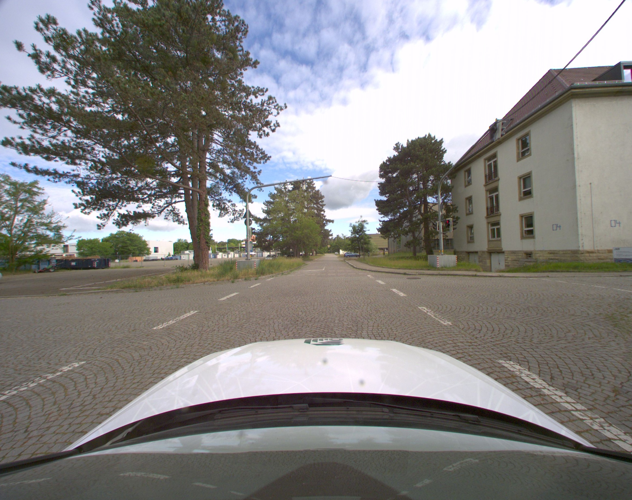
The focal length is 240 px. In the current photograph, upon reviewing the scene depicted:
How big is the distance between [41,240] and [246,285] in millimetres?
27215

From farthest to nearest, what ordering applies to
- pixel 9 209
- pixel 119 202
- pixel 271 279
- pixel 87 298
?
pixel 9 209, pixel 119 202, pixel 271 279, pixel 87 298

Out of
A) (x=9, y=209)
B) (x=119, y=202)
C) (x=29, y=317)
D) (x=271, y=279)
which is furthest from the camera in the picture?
(x=9, y=209)

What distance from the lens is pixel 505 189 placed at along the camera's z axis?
75.8ft

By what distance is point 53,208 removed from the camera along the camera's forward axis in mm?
27760

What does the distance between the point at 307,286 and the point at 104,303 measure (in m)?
7.19

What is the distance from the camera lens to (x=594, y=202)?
16402 millimetres

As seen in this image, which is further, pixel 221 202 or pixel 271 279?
pixel 221 202

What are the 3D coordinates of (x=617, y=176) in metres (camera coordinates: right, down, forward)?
(20.58, -4.92, 16.36)

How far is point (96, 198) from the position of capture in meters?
14.6

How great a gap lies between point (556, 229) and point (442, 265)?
9.90 meters

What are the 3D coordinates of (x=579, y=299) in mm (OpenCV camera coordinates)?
(7153, 1400, 6538)

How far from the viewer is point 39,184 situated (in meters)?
25.8

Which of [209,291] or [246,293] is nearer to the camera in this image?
[246,293]

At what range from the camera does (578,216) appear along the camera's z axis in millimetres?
16464

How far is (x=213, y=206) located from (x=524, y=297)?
937 inches

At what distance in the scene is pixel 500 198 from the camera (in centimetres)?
2374

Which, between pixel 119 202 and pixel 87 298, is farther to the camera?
pixel 119 202

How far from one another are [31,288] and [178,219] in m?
10.9

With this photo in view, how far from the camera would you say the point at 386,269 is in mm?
19280

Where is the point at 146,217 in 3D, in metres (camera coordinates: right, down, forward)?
(-14.17, -2.51, 19.31)

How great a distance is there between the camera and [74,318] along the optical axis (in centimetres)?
618

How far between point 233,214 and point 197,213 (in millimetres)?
4939
